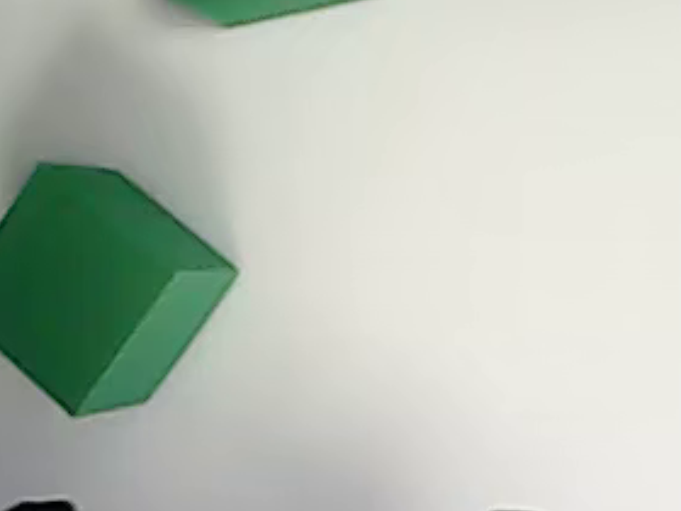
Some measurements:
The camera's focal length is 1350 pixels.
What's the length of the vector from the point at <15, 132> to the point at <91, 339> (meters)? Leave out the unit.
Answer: 0.045
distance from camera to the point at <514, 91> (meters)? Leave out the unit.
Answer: 0.161
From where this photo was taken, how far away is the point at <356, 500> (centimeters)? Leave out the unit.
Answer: 16.4
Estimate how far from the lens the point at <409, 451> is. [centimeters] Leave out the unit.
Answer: 16.3
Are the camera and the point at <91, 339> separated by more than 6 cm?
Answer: Yes
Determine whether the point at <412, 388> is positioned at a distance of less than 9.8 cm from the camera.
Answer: No
